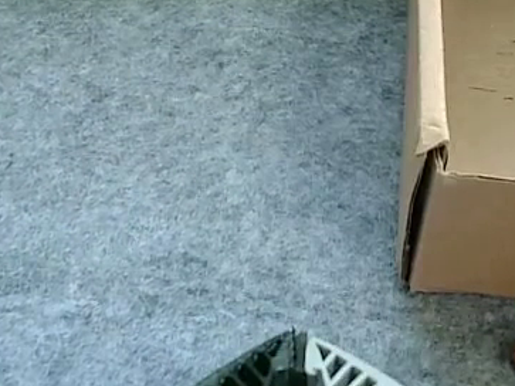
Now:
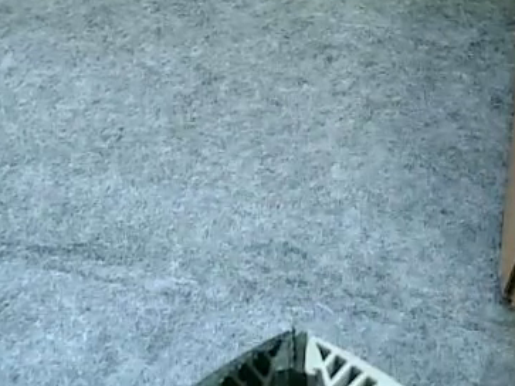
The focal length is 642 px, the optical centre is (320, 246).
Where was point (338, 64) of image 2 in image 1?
[229, 69]
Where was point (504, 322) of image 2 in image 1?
[405, 309]
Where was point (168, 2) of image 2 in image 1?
[53, 21]
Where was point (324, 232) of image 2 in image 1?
[223, 238]
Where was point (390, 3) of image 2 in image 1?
[278, 5]
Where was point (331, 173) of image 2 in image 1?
[227, 179]
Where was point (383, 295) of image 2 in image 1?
[285, 295]
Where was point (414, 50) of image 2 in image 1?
[305, 49]
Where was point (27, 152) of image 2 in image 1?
out of view
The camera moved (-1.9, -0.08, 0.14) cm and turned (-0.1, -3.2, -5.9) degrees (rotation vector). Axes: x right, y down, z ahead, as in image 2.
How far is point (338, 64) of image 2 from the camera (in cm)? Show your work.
Match in image 1: (229, 69)
Lens distortion: small
With the camera's turn undone = (229, 69) rotated by (0.1, 3.2, 5.9) degrees = (284, 62)
Parallax in x = 284 - 338 = -54 px
Pixels from centre = 284 - 320 = -36 px
Depth = (focal length × move right - pixels from centre × move ahead) / parallax = (642 × (-1.9) - (-36) × 0.14) / (-54) = (-1219.8 - (-5.04)) / (-54) = -1214.76 / (-54) = 22.5 cm
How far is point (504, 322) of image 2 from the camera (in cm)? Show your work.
Match in image 1: (405, 309)
Lens distortion: small
With the camera's turn undone = (405, 309) rotated by (0.1, 3.2, 5.9) degrees = (435, 319)
Parallax in x = 435 - 504 = -69 px
Pixels from centre = 435 - 320 = 115 px
Depth = (focal length × move right - pixels from centre × move ahead) / parallax = (642 × (-1.9) - 115 × 0.14) / (-69) = (-1219.8 - 16.1) / (-69) = -1235.9 / (-69) = 17.9 cm
